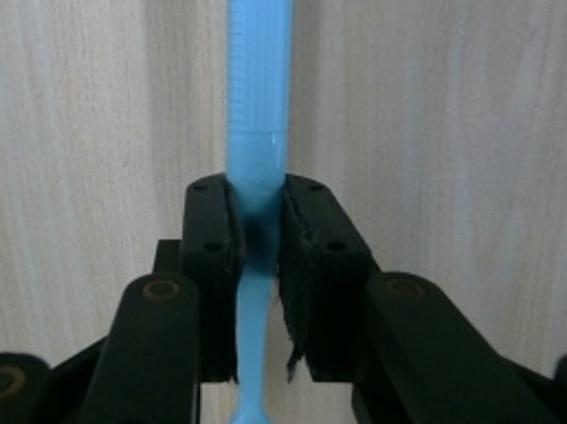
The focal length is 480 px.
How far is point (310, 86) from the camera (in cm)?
13.4
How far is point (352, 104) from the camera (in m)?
0.135
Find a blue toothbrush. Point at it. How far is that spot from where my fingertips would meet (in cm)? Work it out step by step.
Where the fingertips would meet: pixel (255, 211), depth ≈ 11.4 cm
Blue toothbrush: pixel (260, 82), depth ≈ 8.0 cm
Forward = object depth - fingertip depth = 8.0 - 11.4 = -3.4 cm
Right of the fingertips ≈ -0.2 cm
Down from the fingertips ≈ -2.4 cm
Distance = √(forward² + right² + down²) = √((-3.4)² + (-0.2)² + (-2.4)²) = 4.2 cm
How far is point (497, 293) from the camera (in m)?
0.150
